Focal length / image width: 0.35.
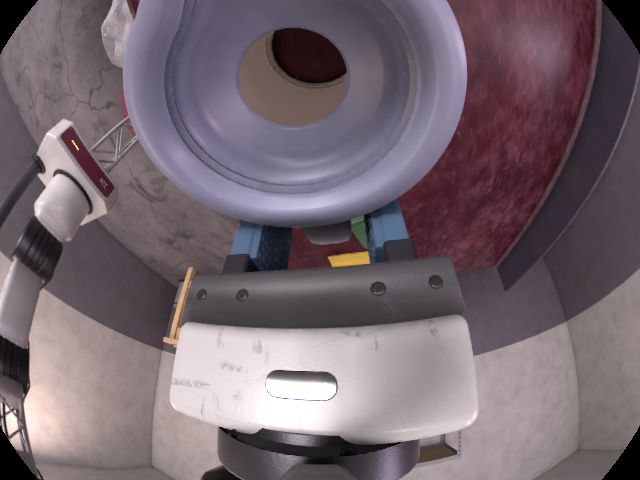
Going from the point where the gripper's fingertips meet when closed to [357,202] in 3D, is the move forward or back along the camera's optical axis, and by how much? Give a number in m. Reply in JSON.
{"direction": "back", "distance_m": 0.049}

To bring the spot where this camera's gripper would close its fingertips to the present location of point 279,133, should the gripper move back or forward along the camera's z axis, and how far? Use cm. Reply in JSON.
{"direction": "back", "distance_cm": 4.4}

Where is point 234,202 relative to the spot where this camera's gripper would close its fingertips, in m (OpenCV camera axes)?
(-0.035, 0.011, -0.048)

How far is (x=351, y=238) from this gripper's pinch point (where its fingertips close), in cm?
42.8

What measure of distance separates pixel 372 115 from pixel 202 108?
0.07 metres

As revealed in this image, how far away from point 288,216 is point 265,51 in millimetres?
265

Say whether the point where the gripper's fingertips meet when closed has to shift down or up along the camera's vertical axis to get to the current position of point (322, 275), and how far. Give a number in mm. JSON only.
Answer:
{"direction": "down", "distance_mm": 37}

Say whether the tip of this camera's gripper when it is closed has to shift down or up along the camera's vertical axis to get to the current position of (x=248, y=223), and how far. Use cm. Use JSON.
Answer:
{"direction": "down", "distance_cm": 1.8}

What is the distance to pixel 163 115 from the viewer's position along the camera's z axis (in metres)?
0.05

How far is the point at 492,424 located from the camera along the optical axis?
112.3 centimetres

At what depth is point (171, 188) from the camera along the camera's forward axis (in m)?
1.29

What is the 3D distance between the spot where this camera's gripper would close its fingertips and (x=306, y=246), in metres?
0.46

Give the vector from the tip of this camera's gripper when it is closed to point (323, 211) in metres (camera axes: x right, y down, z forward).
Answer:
(0.000, 0.015, -0.045)

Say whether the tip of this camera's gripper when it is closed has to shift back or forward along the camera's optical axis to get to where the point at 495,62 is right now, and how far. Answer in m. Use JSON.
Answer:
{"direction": "forward", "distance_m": 0.055}

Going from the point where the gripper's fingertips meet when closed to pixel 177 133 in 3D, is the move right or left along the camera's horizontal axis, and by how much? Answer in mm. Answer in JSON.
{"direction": "left", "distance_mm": 52}

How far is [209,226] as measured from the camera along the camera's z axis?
161.9 centimetres

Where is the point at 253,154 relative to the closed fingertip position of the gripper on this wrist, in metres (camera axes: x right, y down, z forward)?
(-0.030, -0.011, -0.040)

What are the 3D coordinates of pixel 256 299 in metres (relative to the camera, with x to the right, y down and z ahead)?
(-0.020, 0.019, 0.067)

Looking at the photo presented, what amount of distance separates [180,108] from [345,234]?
101mm

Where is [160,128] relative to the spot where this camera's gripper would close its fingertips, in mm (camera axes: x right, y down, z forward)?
(-55, -12, -74)
